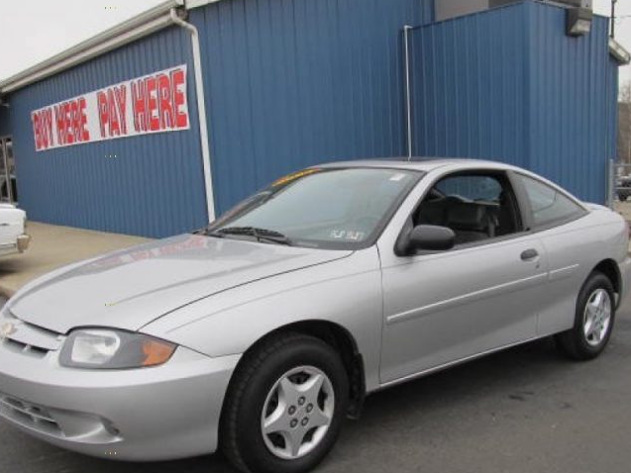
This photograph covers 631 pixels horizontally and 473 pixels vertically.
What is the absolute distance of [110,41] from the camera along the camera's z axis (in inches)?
467

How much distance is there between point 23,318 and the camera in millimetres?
3359

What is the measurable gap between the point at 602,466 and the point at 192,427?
6.64 feet

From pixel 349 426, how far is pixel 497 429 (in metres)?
0.83

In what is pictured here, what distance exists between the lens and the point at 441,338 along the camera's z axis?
156 inches

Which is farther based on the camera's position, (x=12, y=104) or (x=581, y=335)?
(x=12, y=104)

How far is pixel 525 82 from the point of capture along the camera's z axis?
34.6ft

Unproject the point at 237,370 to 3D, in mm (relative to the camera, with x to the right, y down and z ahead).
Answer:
(-351, 601, 3107)

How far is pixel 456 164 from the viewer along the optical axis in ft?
14.7

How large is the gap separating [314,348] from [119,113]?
10158mm

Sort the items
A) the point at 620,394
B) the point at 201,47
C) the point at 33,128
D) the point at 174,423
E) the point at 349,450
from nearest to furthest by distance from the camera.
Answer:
the point at 174,423 → the point at 349,450 → the point at 620,394 → the point at 201,47 → the point at 33,128

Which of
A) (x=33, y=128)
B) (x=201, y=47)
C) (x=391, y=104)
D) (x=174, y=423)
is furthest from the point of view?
(x=33, y=128)

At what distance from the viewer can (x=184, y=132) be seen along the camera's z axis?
10769 millimetres

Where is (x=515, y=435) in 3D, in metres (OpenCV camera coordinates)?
(1.10, 1.10, 3.83)

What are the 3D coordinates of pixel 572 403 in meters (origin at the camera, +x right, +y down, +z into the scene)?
(1.59, 1.04, 4.34)

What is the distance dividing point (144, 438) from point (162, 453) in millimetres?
118

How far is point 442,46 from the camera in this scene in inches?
453

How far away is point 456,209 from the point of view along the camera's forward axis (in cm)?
474

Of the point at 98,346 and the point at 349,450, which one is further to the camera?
the point at 349,450

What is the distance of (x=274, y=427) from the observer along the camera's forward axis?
320 cm

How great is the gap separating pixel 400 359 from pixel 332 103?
26.1 ft

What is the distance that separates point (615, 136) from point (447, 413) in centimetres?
1067
